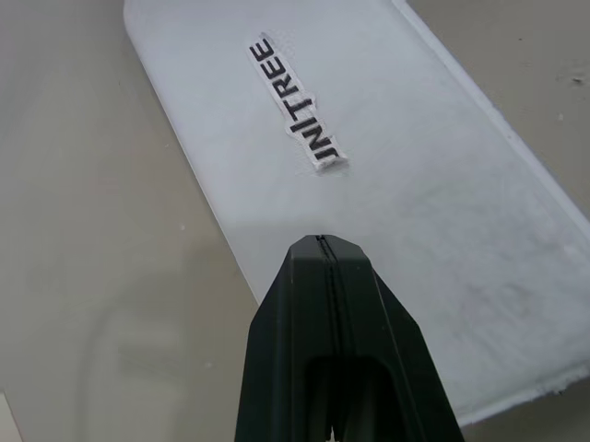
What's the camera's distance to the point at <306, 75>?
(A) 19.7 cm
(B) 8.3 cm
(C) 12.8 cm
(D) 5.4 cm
(C) 12.8 cm
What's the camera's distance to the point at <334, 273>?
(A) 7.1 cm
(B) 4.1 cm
(A) 7.1 cm
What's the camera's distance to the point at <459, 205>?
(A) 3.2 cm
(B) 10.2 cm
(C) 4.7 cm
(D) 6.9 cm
(B) 10.2 cm
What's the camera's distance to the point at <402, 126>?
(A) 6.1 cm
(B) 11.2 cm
(B) 11.2 cm
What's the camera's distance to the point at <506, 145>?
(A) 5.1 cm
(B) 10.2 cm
(B) 10.2 cm
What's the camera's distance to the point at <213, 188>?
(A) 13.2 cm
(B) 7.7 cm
(A) 13.2 cm
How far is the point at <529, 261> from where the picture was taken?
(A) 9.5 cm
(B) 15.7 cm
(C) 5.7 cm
(A) 9.5 cm
